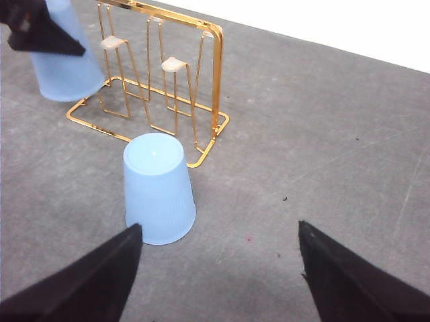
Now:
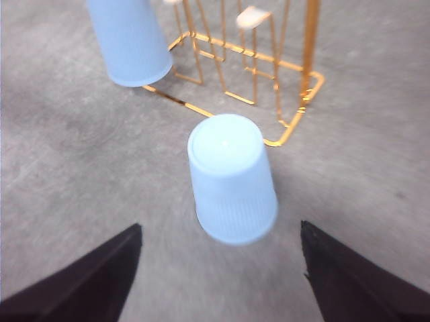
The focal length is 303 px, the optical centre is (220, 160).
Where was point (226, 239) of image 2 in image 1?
[154, 240]
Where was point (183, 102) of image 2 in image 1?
[112, 133]
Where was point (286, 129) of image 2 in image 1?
[202, 154]
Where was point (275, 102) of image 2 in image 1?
[192, 134]
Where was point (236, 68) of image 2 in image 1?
[160, 107]
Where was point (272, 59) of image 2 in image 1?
[189, 101]
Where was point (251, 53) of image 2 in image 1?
[172, 95]
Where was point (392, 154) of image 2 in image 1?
[279, 171]
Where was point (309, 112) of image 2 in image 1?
[219, 142]
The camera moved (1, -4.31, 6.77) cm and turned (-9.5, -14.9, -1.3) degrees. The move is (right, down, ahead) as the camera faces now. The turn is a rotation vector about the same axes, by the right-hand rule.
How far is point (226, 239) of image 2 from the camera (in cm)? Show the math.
In image 1: (154, 240)
Lens distortion: small
Corrected for the turn = (154, 240) rotated by (9.5, 14.9, 1.3) degrees = (234, 186)
Disparity in y = 186 − 239 = -53 px
Pixels from centre = 186 − 160 = 26 px
Depth = (focal length × move down − pixels from centre × move ahead) ÷ disparity = (303 × (-4.31) − 26 × 6.77) ÷ (-53) = (-1305.93 − 176.02) ÷ (-53) = -1481.95 ÷ (-53) = 28.0 cm
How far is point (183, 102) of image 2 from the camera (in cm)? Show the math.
In image 1: (112, 133)
Lens distortion: small
Corrected for the turn = (112, 133) rotated by (9.5, 14.9, 1.3) degrees = (195, 82)
Disparity in y = 82 − 102 = -20 px
Pixels from centre = 82 − 160 = -78 px
Depth = (focal length × move down − pixels from centre × move ahead) ÷ disparity = (303 × (-4.31) − (-78) × 6.77) ÷ (-20) = (-1305.93 − (-528.06)) ÷ (-20) = -777.87 ÷ (-20) = 38.9 cm
